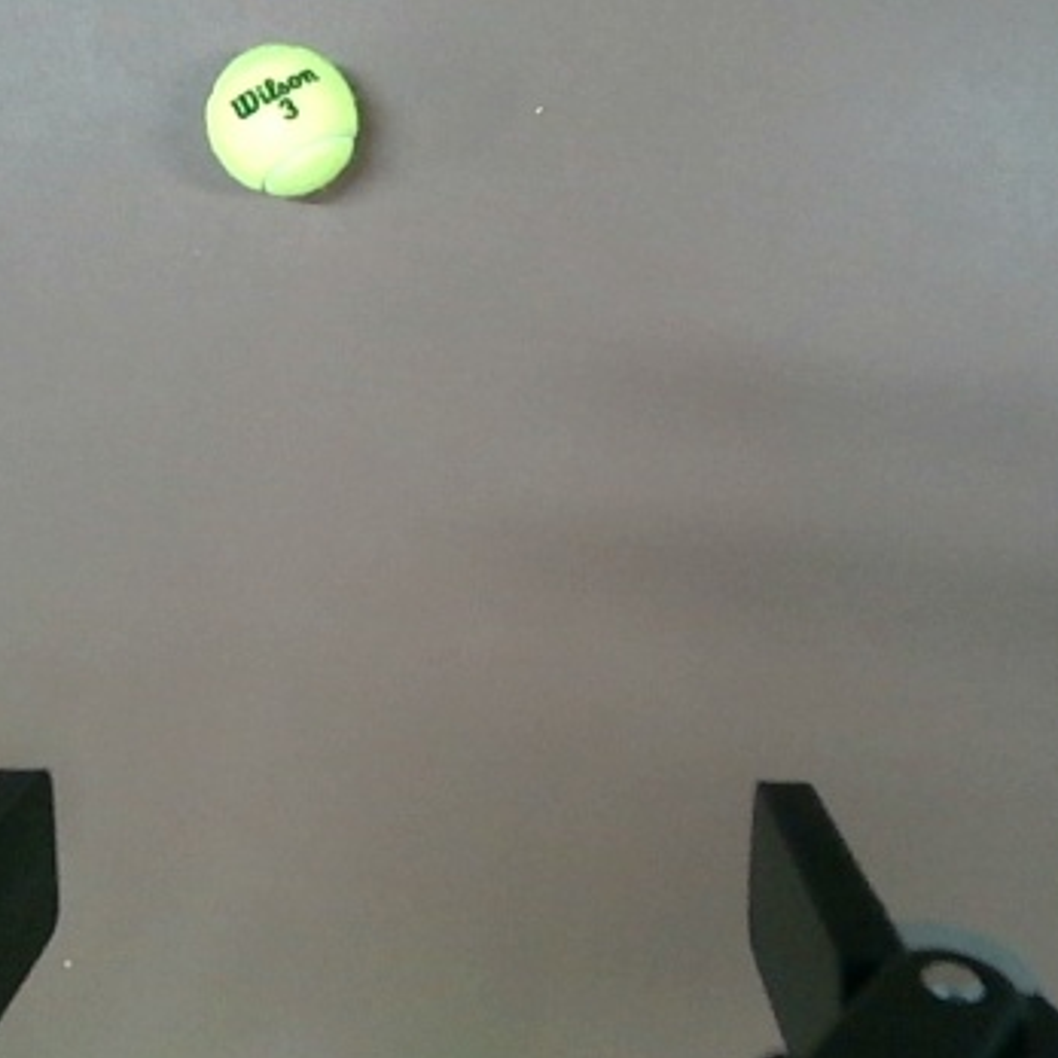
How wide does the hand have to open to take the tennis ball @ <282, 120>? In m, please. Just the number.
0.067
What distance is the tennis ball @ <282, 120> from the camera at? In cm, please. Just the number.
52.0
